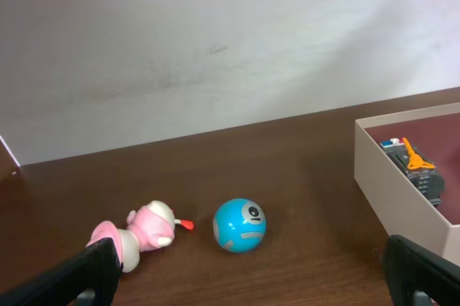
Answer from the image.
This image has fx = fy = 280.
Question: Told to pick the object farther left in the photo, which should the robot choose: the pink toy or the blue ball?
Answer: the pink toy

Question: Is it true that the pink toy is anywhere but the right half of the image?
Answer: yes

